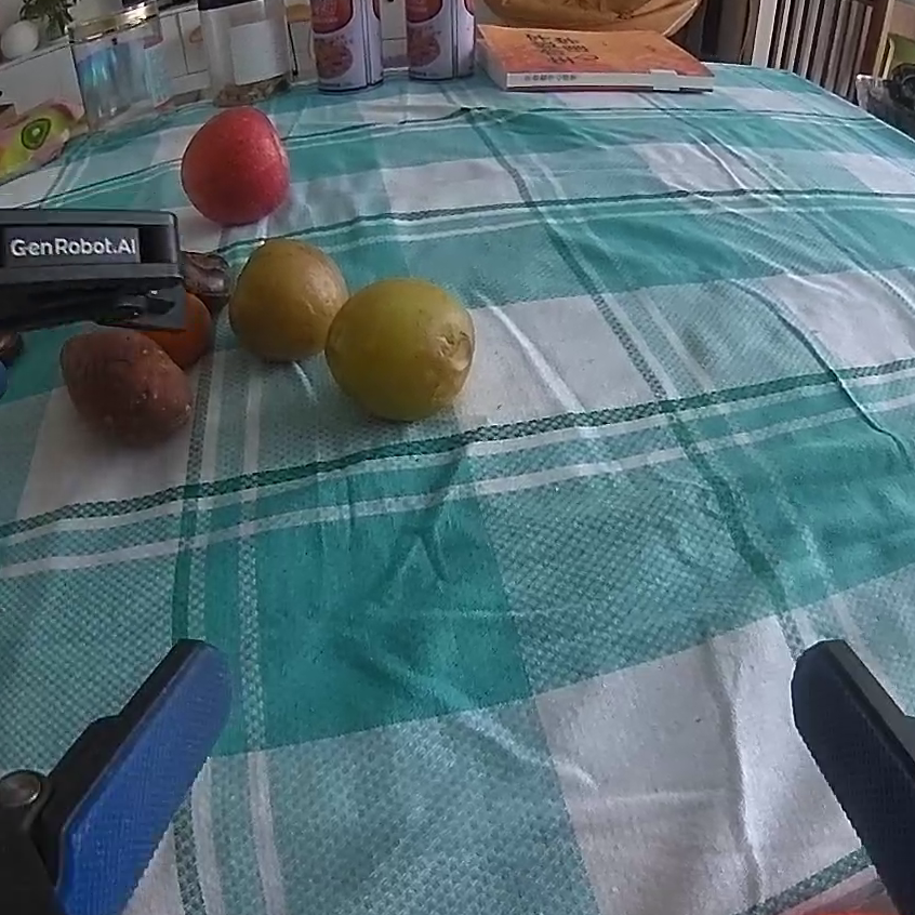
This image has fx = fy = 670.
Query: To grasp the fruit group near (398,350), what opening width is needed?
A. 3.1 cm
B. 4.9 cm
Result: B. 4.9 cm
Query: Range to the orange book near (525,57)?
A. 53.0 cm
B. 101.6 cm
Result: A. 53.0 cm
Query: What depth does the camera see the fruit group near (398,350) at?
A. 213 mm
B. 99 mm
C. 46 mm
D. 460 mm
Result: A. 213 mm
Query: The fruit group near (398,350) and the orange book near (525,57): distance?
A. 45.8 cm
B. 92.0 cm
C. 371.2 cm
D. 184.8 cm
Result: A. 45.8 cm
